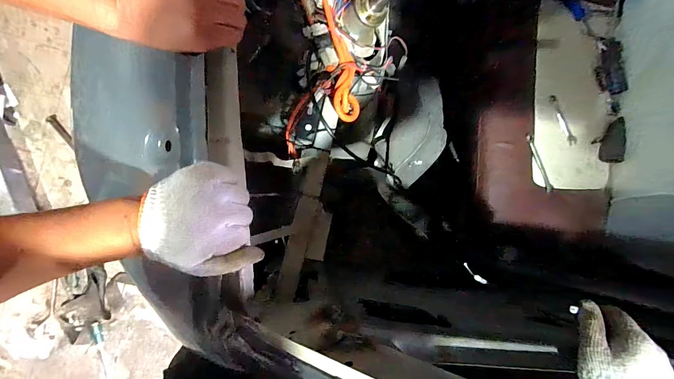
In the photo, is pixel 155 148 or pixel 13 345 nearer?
pixel 155 148

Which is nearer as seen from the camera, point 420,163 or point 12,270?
point 12,270

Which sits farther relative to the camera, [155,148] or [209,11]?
[155,148]

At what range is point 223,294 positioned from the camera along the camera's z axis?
34.9cm

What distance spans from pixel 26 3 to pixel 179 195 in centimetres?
21.2

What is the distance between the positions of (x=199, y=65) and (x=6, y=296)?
26.6 cm

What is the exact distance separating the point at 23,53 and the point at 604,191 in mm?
1975

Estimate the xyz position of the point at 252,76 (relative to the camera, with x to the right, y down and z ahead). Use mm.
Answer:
(-174, -234, 674)

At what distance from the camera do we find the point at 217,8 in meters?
0.345

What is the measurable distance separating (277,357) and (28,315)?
5.285 ft

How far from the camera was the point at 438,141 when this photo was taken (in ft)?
2.804

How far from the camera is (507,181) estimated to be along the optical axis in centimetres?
83.0

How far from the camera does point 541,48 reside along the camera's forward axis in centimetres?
79.3

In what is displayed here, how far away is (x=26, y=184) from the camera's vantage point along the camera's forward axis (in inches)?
46.15

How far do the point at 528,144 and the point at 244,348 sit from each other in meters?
0.791

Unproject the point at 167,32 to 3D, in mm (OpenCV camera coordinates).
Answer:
(-168, -156, 327)

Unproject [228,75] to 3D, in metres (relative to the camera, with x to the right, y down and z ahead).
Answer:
(-0.125, -0.132, 0.377)

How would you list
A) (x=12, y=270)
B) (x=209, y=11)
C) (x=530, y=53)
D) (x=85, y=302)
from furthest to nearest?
(x=85, y=302), (x=530, y=53), (x=209, y=11), (x=12, y=270)

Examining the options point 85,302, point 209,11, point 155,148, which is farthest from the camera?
point 85,302

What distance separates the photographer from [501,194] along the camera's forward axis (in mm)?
840

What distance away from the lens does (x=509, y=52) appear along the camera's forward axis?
0.863m

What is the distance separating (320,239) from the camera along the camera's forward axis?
52.1cm

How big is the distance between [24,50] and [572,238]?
1914 mm
